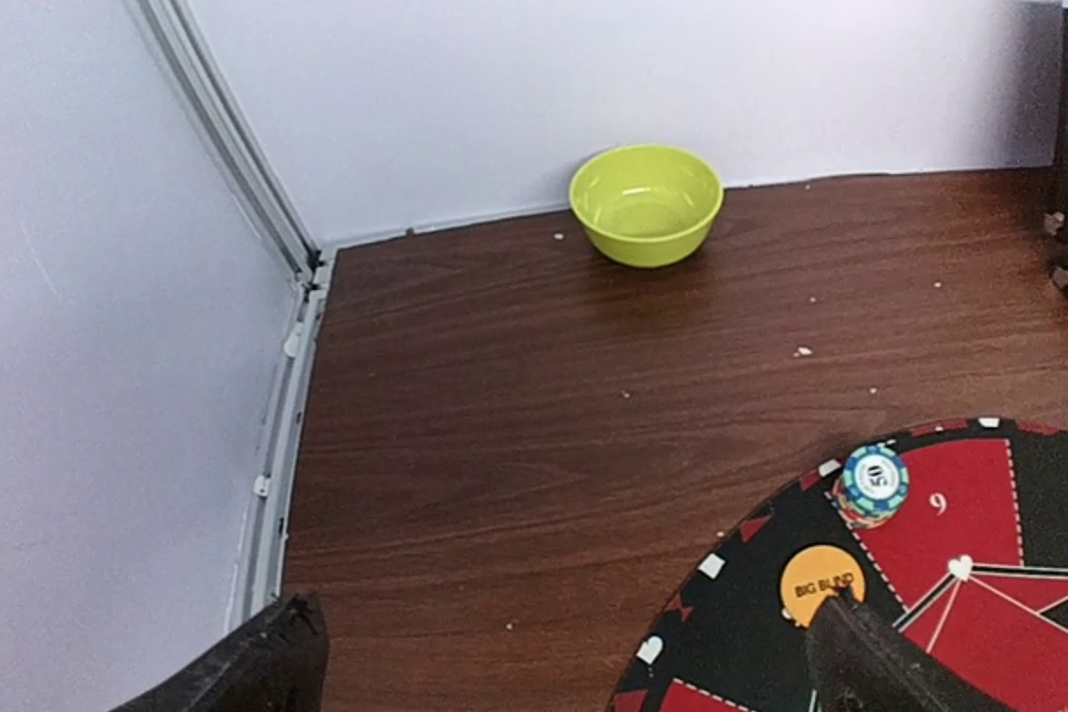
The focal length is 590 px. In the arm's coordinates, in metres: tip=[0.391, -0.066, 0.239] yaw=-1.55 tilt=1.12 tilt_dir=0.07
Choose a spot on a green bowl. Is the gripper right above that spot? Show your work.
Green bowl: pixel (643, 201)
Spot straight below the gripper: (619, 704)
Error right in the picture ≈ 0.037 m
Error up in the picture ≈ 0.355 m
Picture right, in the arm's axes = (cos(yaw), sin(yaw)) = (cos(-1.55), sin(-1.55)) = (0.021, -1.000)
Picture up, in the arm's axes = (-sin(yaw), cos(yaw)) = (1.000, 0.021)
Move = error right × picture right + error up × picture up = 0.037 × (0.021, -1.000) + 0.355 × (1.000, 0.021) = (0.356, -0.030) m
Target = tip + move = (0.391, -0.066) + (0.356, -0.030) = (0.747, -0.096) m
Length of the move = √(0.356² + (-0.030)²) = 0.357 m
Lined up (within 0.02 m)? 0.357 ≥ 0.02, so no
